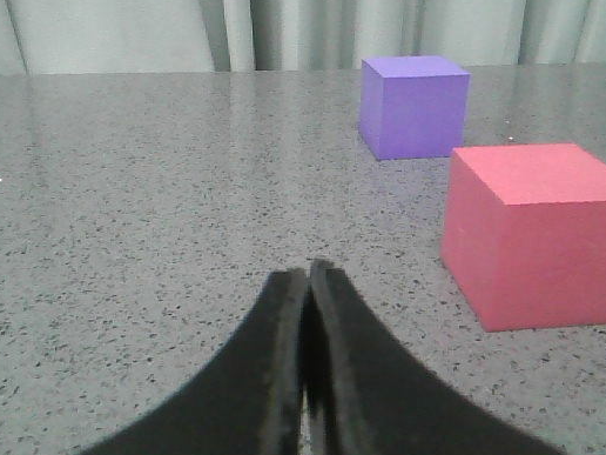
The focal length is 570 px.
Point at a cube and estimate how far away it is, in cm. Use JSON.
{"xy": [545, 232], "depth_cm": 22.2}
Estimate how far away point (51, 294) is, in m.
0.262
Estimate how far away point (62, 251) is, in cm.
29.6
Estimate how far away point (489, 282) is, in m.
0.234
